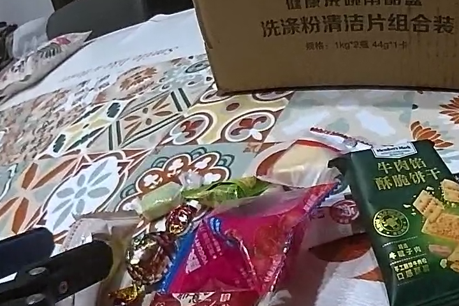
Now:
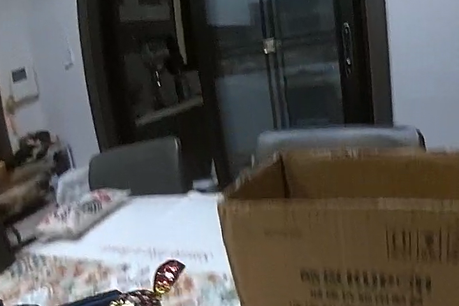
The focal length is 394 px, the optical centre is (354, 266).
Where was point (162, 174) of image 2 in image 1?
[124, 7]
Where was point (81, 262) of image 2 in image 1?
[39, 97]
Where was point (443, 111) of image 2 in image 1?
out of view
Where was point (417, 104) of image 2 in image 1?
out of view
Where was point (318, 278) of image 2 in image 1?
out of view
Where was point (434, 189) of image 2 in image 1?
out of view
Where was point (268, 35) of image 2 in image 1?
out of view
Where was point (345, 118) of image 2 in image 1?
out of view
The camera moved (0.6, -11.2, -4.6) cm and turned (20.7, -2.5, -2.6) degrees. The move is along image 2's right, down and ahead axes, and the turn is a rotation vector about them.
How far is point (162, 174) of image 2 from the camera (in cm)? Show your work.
Match in image 1: (124, 7)
Lens distortion: too large to triangulate
Depth ≈ 92.8 cm
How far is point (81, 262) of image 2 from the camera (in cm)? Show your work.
Match in image 1: (39, 97)
Lens distortion: too large to triangulate
Depth ≈ 58.8 cm
